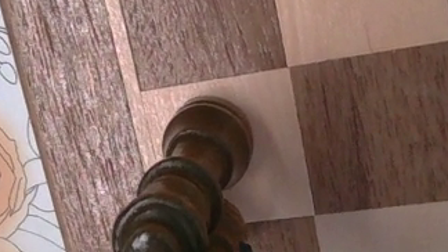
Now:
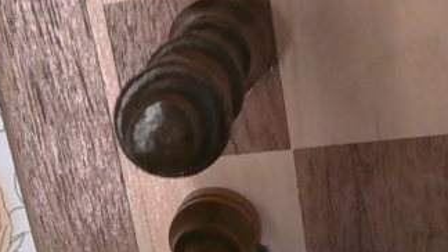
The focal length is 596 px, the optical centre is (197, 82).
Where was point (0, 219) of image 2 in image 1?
[14, 172]
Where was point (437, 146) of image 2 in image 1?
[427, 55]
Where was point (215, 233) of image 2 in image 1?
[209, 136]
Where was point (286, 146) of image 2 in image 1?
[282, 64]
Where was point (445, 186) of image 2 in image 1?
[438, 95]
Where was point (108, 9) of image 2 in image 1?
out of view
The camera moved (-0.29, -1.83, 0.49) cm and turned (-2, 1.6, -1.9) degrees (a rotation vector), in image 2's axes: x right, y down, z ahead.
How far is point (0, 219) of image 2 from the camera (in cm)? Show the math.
Same point in image 1: (14, 172)
Lens distortion: small
Without the rotation = (14, 172) rotated by (2, -1.6, 1.9) degrees = (-6, 145)
Shift in y = 145 - 219 = -74 px
Pixels from centre = 145 - 82 = 63 px
Depth = (focal length × move down - pixels from centre × move ahead) / shift = (596 × (-1.83) - 63 × 0.49) / (-74) = (-1090.68 - 30.87) / (-74) = -1121.55 / (-74) = 15.2 cm
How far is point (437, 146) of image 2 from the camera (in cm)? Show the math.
Same point in image 1: (427, 55)
Lens distortion: small
Without the rotation = (427, 55) rotated by (2, -1.6, 1.9) degrees = (410, 42)
Shift in y = 42 - 146 = -104 px
Pixels from centre = 42 - 82 = -40 px
Depth = (focal length × move down - pixels from centre × move ahead) / shift = (596 × (-1.83) - (-40) × 0.49) / (-104) = (-1090.68 - (-19.6)) / (-104) = -1071.08 / (-104) = 10.3 cm
